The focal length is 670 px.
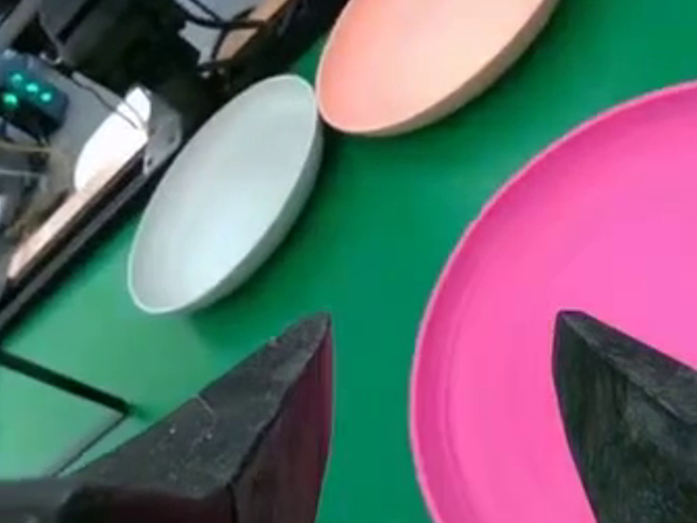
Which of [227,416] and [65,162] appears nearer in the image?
[227,416]

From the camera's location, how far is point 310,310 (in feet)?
1.215

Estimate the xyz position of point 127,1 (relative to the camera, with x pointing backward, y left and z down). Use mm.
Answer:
(-516, 169, -200)

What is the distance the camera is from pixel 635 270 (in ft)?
0.782

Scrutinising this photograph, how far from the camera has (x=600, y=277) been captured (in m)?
0.247

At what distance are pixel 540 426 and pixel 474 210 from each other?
0.387 feet

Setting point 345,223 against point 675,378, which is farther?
point 345,223

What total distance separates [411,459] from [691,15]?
0.742 ft

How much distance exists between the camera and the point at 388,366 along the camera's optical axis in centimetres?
31.0

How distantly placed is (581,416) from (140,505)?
6.8cm

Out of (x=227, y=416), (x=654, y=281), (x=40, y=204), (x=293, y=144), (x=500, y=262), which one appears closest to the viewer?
(x=227, y=416)

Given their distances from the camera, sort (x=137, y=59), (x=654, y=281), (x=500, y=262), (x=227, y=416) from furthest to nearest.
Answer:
(x=137, y=59)
(x=500, y=262)
(x=654, y=281)
(x=227, y=416)

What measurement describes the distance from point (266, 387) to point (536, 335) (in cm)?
19.4

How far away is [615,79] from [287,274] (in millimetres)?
211

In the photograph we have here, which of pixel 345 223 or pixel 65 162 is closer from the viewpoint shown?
pixel 345 223

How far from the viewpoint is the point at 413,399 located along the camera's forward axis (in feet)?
0.853

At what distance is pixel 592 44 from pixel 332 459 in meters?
0.232

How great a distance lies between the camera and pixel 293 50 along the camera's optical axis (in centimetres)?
54.7

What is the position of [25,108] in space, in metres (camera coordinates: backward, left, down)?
(-4.288, 2.021, -0.961)

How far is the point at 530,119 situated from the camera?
1.054ft

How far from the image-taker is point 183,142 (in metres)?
0.594

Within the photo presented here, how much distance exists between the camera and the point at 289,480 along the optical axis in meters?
0.079

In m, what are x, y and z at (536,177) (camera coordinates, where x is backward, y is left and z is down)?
(-0.272, -0.078, -0.035)
